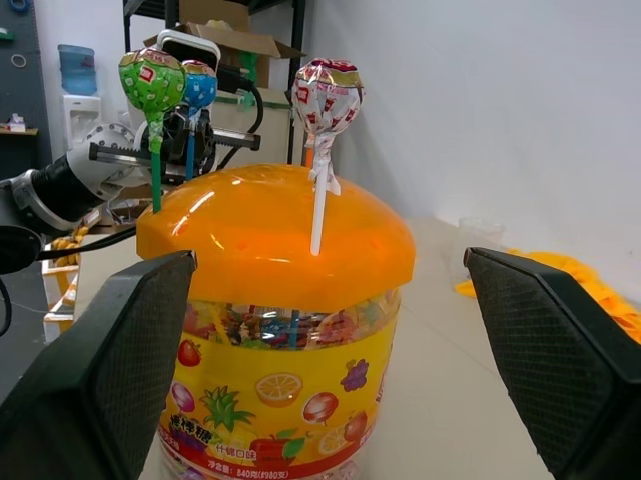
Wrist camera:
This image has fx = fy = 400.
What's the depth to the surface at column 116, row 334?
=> around 6.2 cm
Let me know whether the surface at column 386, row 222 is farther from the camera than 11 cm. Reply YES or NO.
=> YES
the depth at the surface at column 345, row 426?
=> around 18.9 cm
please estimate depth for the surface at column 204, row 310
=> around 16.1 cm
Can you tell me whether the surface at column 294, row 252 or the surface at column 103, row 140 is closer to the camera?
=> the surface at column 294, row 252
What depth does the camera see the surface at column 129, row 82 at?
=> around 16.4 cm
